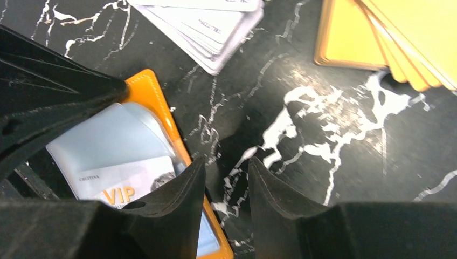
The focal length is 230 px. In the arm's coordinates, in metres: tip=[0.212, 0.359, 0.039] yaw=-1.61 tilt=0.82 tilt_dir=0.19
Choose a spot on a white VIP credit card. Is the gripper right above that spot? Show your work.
White VIP credit card: at (212, 64)
Spot straight below the gripper: (233, 155)
Error right in the picture ≈ -0.013 m
Error up in the picture ≈ 0.064 m
Picture right, in the arm's axes = (cos(yaw), sin(yaw)) = (cos(-1.61), sin(-1.61)) = (-0.039, -0.999)
Picture up, in the arm's axes = (-sin(yaw), cos(yaw)) = (0.999, -0.039)
Move = error right × picture right + error up × picture up = -0.013 × (-0.039, -0.999) + 0.064 × (0.999, -0.039) = (0.064, 0.010) m
Goal = tip + move = (0.212, 0.359) + (0.064, 0.010) = (0.276, 0.369) m
Length of the move = √(0.064² + 0.010²) = 0.065 m
Lined up (within 0.02 m)? 0.065 ≥ 0.02, so no
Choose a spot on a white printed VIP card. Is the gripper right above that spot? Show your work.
White printed VIP card: at (115, 184)
Spot straight below the gripper: (233, 155)
Error right in the picture ≈ -0.090 m
Error up in the picture ≈ -0.024 m
Picture right, in the arm's axes = (cos(yaw), sin(yaw)) = (cos(-1.61), sin(-1.61)) = (-0.039, -0.999)
Picture up, in the arm's axes = (-sin(yaw), cos(yaw)) = (0.999, -0.039)
Move = error right × picture right + error up × picture up = -0.090 × (-0.039, -0.999) + (-0.024) × (0.999, -0.039) = (-0.020, 0.091) m
Goal = tip + move = (0.212, 0.359) + (-0.020, 0.091) = (0.192, 0.450) m
Length of the move = √((-0.020)² + 0.091²) = 0.093 m
Lined up (within 0.02 m)? 0.093 ≥ 0.02, so no
